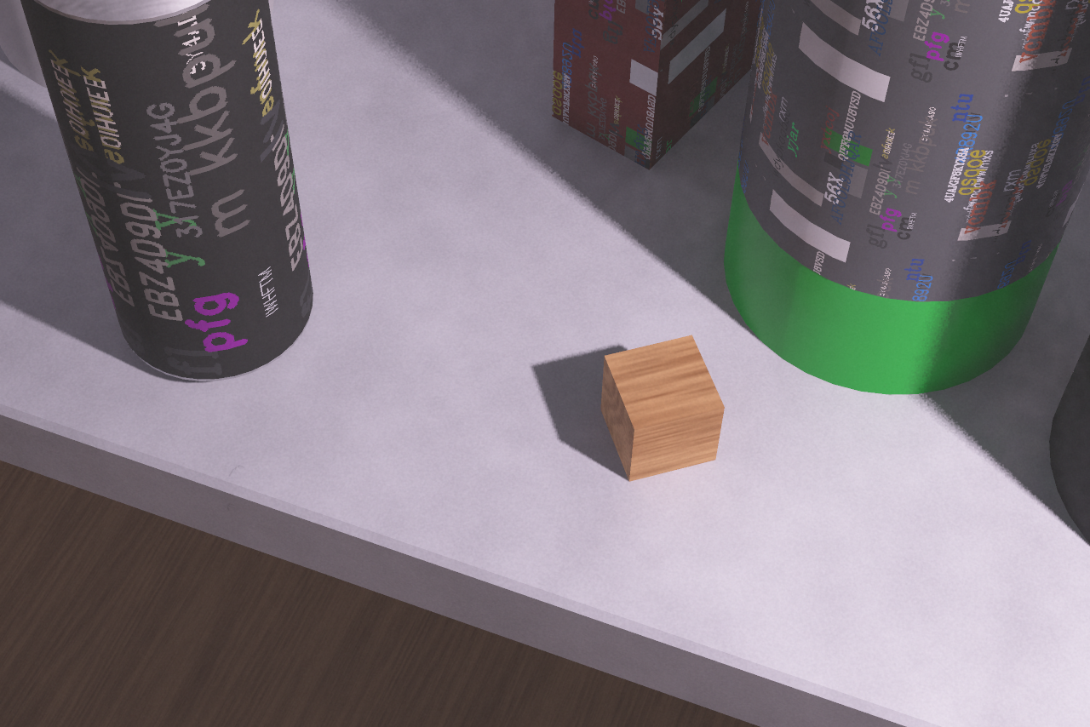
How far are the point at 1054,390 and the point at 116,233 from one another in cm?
24.9

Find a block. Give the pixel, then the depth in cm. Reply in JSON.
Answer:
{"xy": [661, 408], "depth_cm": 42.2}

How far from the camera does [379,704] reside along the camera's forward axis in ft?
3.58

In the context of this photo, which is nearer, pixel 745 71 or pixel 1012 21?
pixel 1012 21

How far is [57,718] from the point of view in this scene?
1.08 meters

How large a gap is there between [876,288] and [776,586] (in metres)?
0.08

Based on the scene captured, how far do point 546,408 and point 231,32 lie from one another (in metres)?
0.14

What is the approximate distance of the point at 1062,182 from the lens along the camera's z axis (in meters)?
0.40

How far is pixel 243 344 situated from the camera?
44.0cm

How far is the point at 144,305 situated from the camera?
1.401 feet

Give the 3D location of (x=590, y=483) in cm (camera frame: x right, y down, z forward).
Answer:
(1.2, 3.1, 43.6)

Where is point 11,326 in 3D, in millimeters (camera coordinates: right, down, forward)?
(-147, -10, 464)

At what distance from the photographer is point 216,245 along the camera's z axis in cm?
40.8

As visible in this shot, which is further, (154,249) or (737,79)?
(737,79)

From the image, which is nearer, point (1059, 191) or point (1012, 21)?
point (1012, 21)

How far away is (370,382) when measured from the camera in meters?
0.46

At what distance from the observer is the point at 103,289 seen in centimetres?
47.2

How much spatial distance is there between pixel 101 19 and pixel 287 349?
0.13 meters
